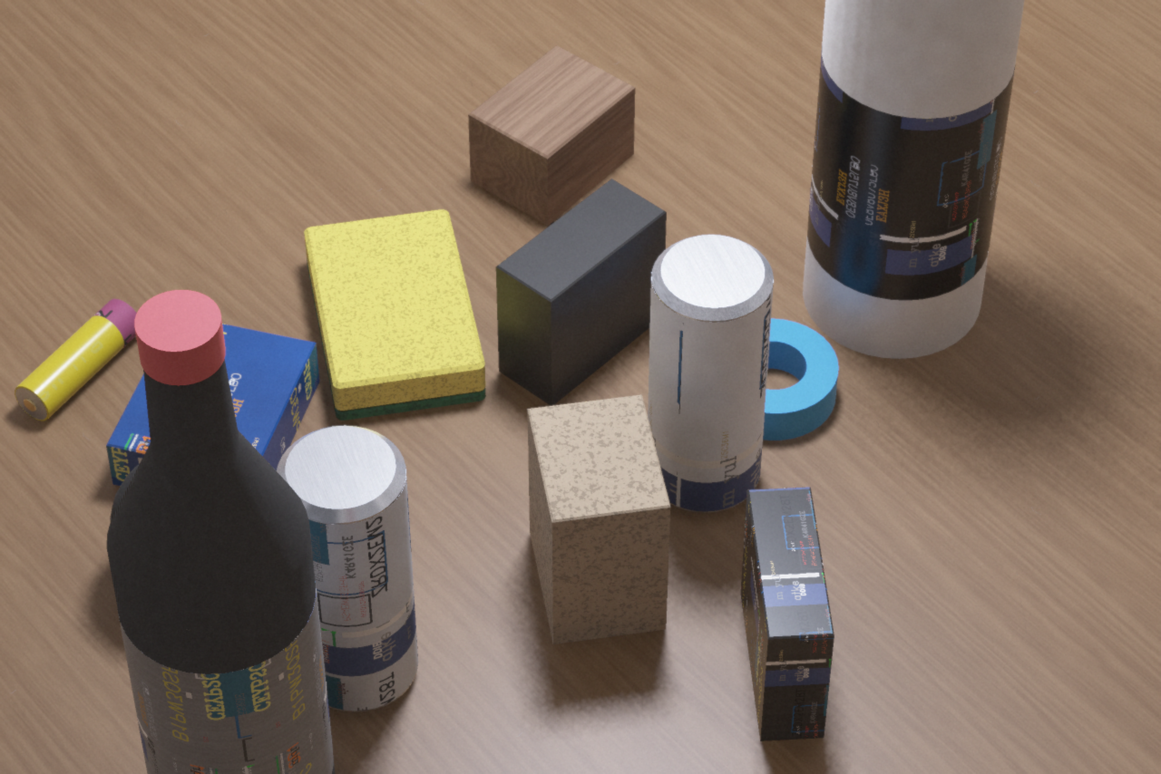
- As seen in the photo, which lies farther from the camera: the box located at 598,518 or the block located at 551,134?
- The block
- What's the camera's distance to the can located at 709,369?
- 4.2 feet
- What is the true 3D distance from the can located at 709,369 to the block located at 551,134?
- 0.7 feet
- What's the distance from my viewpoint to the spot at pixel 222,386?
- 3.4 feet
